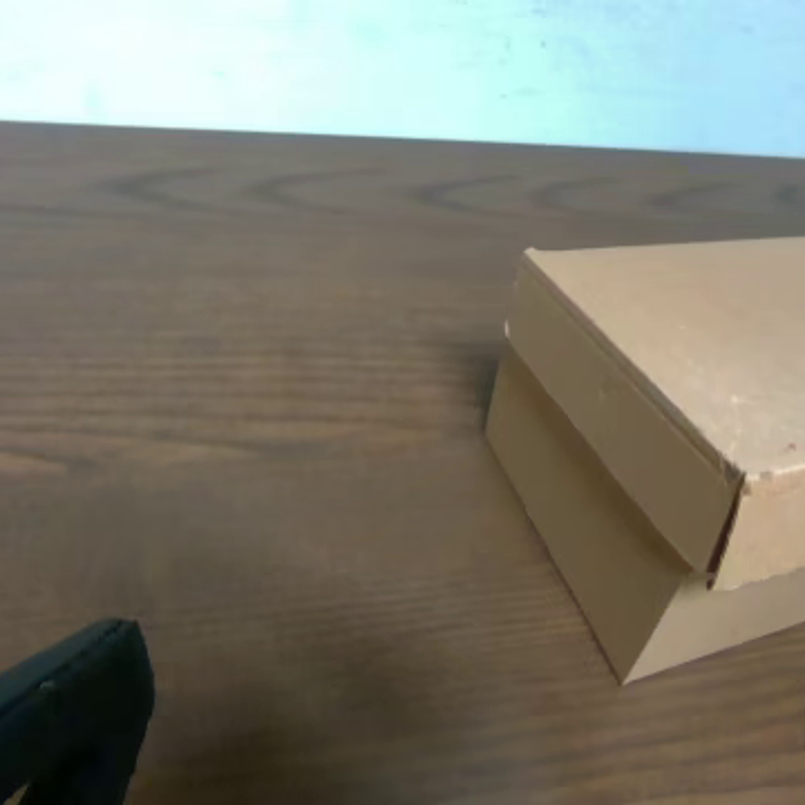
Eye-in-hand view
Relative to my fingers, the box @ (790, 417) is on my right.
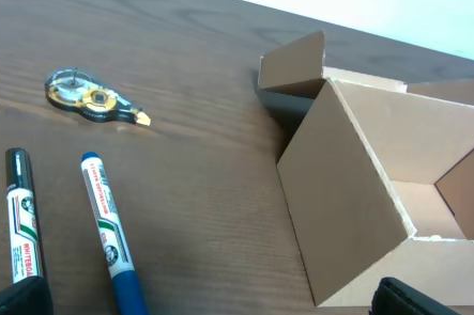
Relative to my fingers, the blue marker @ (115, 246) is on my left.
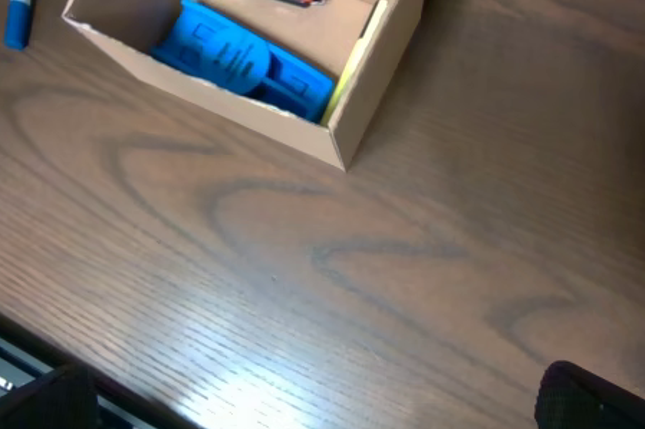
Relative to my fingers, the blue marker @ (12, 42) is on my left.
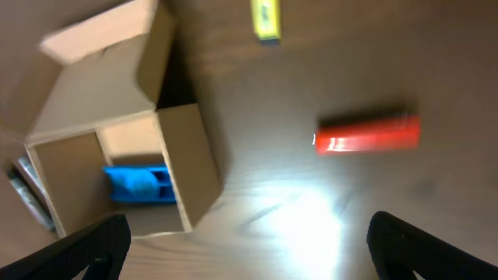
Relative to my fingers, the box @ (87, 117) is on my left.
